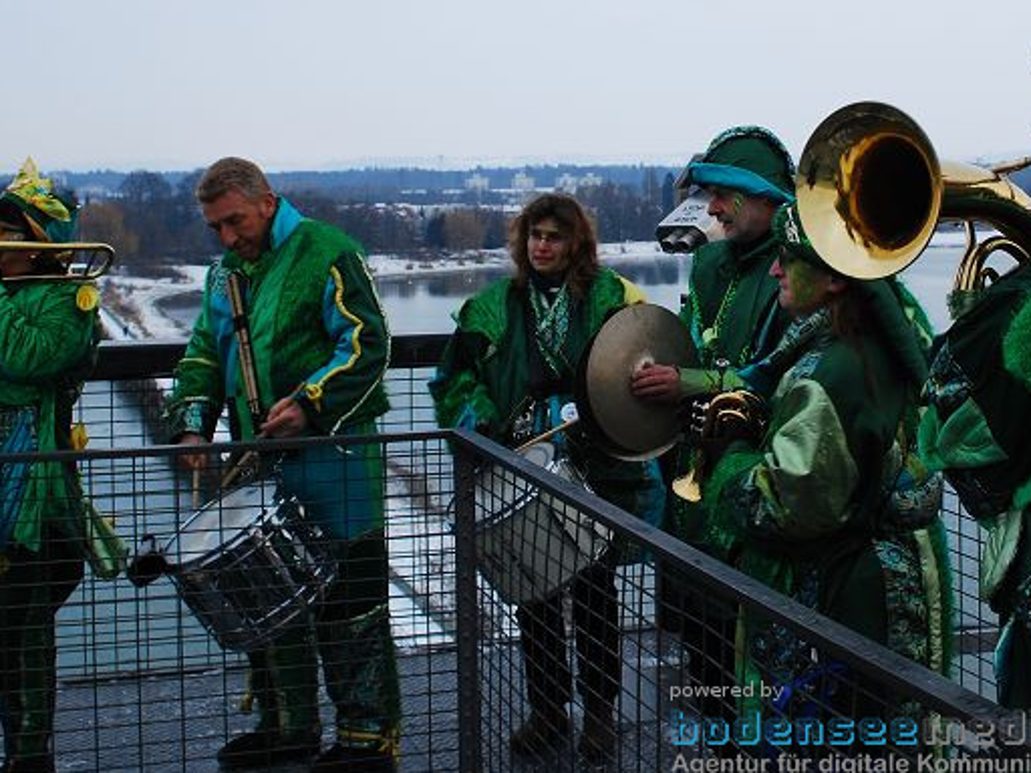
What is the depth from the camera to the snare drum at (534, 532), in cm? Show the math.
Opposite edges: (485, 468), (560, 592)
Physical size across the line of sight ≈ 30.5 cm
Apparent size = √((560 - 485)² + (592 - 468)²) = 145 px
Focal length ≈ 1620 px
Depth = focal length · physical size / apparent size = 1620 · 30.5 / 145 = 340.8 cm
